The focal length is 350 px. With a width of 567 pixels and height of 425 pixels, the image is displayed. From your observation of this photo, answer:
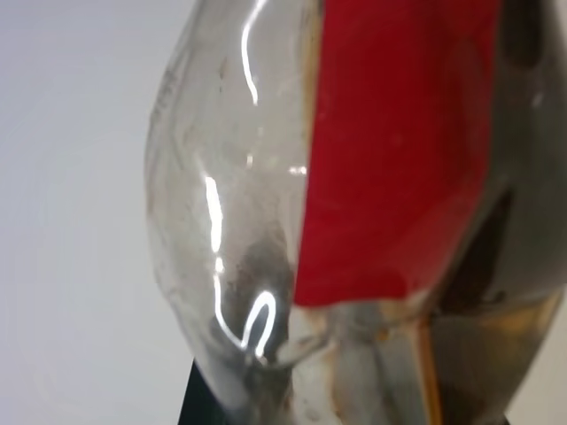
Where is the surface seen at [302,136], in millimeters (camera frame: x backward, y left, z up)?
(-182, -10, 41)

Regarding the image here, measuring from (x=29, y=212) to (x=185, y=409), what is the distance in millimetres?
405

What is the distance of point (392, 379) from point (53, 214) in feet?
1.338

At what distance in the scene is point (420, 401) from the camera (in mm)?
74

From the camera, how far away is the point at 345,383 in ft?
0.244

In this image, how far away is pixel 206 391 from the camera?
0.223ft

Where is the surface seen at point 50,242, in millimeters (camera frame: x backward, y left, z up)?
(-374, 251, -29)

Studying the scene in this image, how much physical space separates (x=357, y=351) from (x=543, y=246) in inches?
6.59

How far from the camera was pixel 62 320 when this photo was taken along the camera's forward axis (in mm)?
369

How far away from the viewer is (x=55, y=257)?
37.3 cm

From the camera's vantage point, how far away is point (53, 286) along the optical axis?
1.217 feet

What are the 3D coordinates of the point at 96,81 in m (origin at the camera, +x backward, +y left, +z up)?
(-0.384, 0.207, 0.150)

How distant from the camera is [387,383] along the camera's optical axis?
7.6cm

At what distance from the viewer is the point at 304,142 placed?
181 millimetres

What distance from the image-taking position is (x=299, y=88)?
18.8cm
